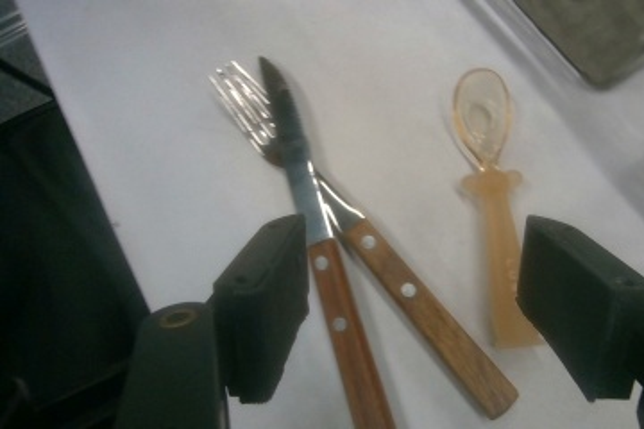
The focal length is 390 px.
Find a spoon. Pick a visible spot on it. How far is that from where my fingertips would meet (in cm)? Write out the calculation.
Where the fingertips would meet: at (409, 237), depth ≈ 11.2 cm
Spoon: at (483, 99), depth ≈ 20.2 cm
Forward = object depth - fingertip depth = 20.2 - 11.2 = 9.0 cm
Right of the fingertips ≈ 4.6 cm
Down from the fingertips ≈ -6.6 cm
Total distance = √(forward² + right² + down²) = √(9.0² + 4.6² + (-6.6)²) = 12.1 cm
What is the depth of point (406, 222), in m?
0.19
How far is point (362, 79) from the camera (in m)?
0.21
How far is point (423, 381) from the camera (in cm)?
16.6
